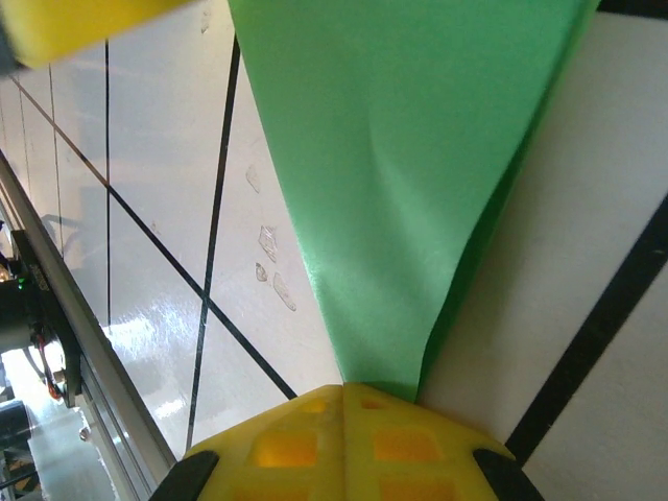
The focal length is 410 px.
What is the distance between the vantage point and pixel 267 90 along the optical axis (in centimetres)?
9.6

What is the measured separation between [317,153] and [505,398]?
0.059 m

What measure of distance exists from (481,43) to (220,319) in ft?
0.363

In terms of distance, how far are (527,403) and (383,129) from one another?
0.170 feet

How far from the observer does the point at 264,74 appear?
96 millimetres

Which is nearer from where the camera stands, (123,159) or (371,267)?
(371,267)

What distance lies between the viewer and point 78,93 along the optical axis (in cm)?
20.9

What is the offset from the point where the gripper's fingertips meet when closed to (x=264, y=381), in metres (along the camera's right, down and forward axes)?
(-0.023, 0.004, 0.030)

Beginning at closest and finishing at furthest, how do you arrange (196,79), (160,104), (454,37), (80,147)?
(454,37), (196,79), (160,104), (80,147)

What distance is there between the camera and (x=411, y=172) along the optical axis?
7.1cm

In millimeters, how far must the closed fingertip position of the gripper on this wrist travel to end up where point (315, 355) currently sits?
15

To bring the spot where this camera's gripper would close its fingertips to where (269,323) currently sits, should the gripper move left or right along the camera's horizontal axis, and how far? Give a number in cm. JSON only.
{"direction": "left", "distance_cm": 2.0}

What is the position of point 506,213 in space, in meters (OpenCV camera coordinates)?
(0.027, -0.006, 0.063)

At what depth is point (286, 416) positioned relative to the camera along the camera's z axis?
0.246ft

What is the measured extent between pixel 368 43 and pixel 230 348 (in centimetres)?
10.1

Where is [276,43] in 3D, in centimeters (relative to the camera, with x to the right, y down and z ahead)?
(-1.3, -4.7, 9.1)

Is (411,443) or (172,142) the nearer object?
(411,443)

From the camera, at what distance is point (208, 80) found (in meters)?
0.118

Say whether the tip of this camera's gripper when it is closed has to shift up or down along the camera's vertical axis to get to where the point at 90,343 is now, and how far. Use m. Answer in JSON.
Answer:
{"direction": "down", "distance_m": 0.031}

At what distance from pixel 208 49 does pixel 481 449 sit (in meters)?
0.118

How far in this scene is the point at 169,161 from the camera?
0.145 meters

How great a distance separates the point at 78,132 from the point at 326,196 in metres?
0.198

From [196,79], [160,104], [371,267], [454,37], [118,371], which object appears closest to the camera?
[454,37]

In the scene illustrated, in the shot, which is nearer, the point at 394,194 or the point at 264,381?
the point at 394,194

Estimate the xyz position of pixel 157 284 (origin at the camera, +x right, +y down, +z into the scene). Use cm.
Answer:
(-7.5, 1.2, 17.4)

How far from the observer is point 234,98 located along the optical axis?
110 millimetres

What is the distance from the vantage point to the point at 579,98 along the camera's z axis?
5.4 centimetres
